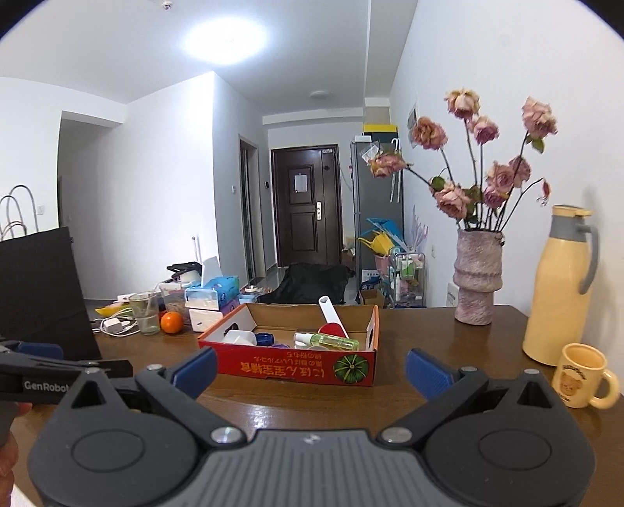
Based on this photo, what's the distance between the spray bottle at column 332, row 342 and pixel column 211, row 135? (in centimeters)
293 cm

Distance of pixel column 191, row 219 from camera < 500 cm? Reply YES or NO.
YES

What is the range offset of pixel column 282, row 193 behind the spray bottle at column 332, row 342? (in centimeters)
441 cm

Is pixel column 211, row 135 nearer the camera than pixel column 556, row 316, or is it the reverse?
pixel column 556, row 316

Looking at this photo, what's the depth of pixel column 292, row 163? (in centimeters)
477 cm

